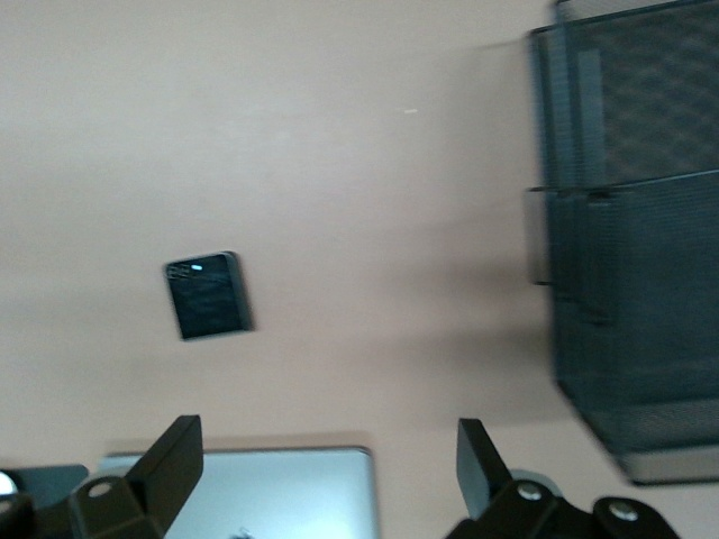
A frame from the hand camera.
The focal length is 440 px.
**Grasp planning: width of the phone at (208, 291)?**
Somewhere near 7.7 cm.

